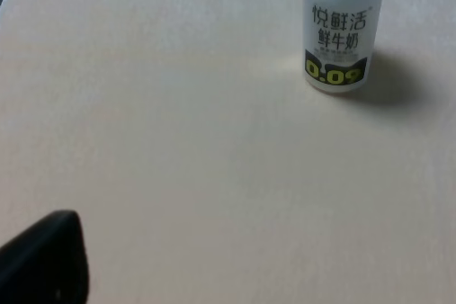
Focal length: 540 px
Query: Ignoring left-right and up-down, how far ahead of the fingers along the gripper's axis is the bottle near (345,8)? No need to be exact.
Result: 22 cm along the approach axis.
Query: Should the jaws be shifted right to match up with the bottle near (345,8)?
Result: yes
